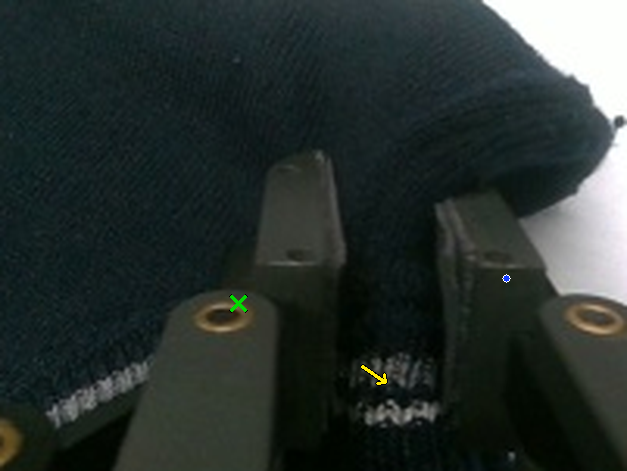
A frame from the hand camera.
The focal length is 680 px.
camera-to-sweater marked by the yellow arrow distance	0.086 metres
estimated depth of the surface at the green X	0.072 metres
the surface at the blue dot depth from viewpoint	0.075 metres
